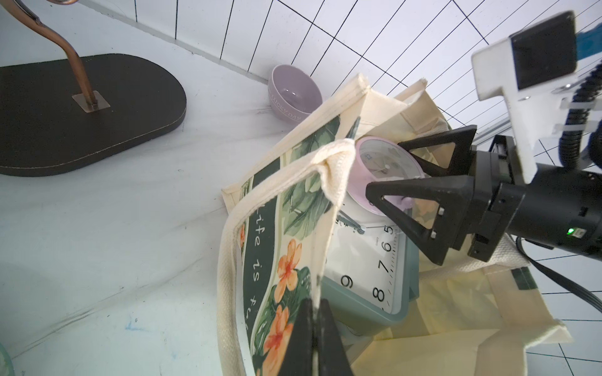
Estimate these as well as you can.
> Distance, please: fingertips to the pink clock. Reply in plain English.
About 173 mm from the pink clock.
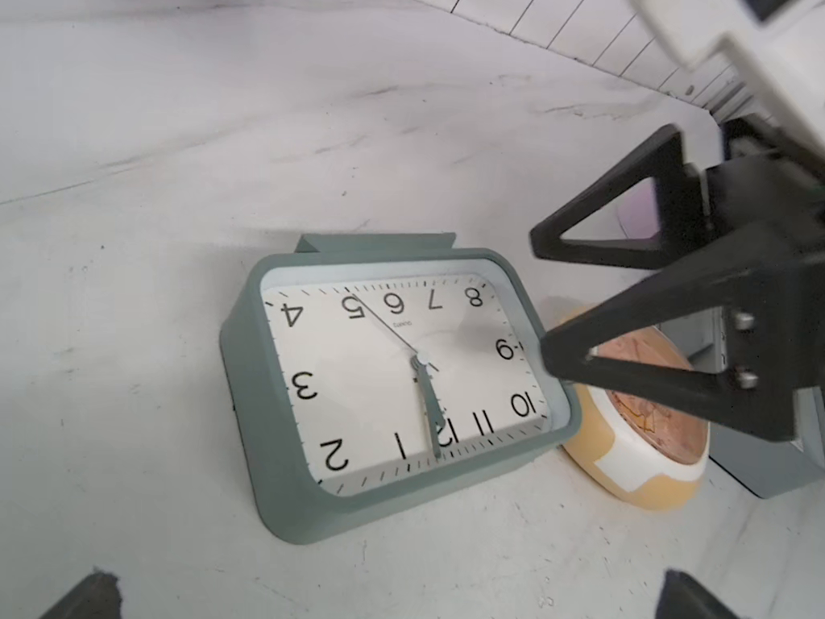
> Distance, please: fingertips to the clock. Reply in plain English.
About 123 mm from the clock.
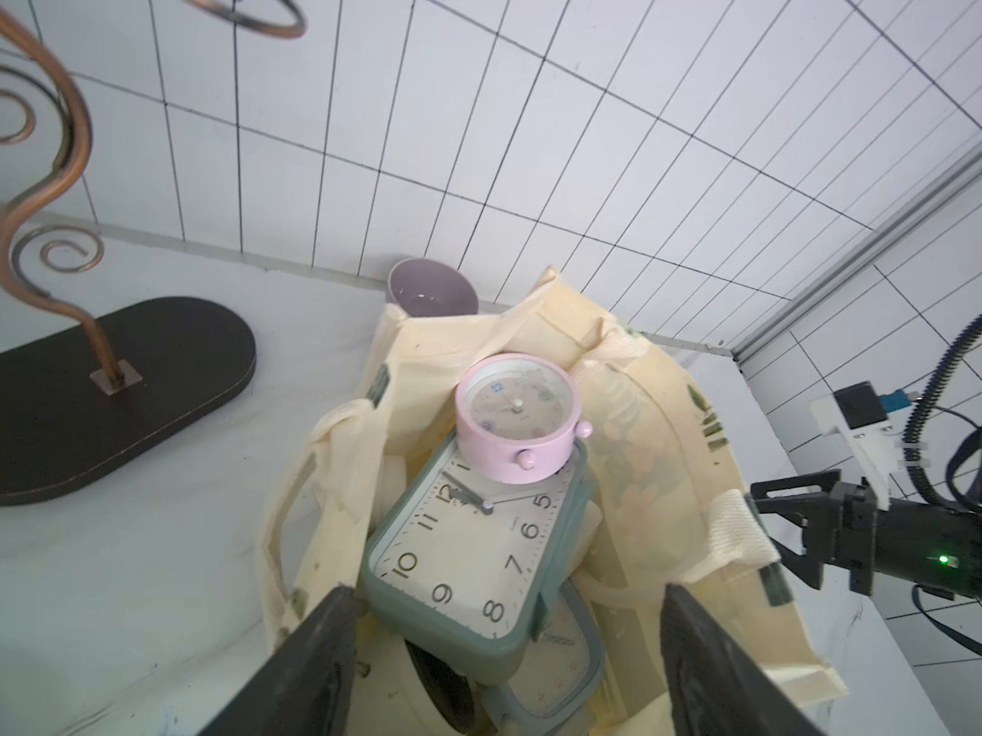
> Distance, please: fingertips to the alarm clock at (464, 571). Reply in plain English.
About 147 mm from the alarm clock at (464, 571).
